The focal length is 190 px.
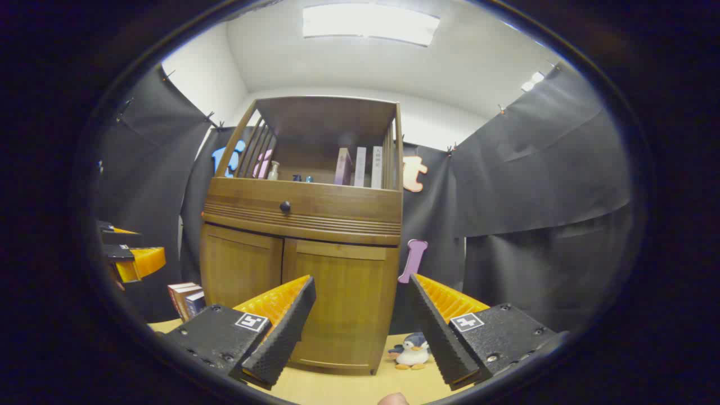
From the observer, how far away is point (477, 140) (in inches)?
37.43

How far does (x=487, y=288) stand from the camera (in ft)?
2.102

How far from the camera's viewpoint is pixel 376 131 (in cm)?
79.4

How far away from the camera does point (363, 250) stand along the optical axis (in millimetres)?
405

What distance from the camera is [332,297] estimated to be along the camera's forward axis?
0.369m

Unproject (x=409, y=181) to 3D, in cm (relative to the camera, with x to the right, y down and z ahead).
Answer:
(31.2, -18.3, 114.0)

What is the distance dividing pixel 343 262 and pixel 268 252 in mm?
183

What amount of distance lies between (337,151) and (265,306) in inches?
36.24

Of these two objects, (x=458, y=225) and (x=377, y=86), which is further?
(x=377, y=86)

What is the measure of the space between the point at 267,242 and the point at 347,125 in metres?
0.667

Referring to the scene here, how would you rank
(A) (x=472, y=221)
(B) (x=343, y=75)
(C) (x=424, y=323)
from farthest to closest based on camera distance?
(B) (x=343, y=75), (A) (x=472, y=221), (C) (x=424, y=323)

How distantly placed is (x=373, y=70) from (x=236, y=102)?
192.2 cm

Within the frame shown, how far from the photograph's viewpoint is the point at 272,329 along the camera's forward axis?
0.062 meters

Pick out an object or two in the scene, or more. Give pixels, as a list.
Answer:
- toy penguin (412, 350)

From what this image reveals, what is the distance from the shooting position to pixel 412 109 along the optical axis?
1.928 metres

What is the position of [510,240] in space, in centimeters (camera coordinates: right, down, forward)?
(65.9, 16.9, 58.3)

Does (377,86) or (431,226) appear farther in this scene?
(377,86)

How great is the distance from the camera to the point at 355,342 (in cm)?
33.9
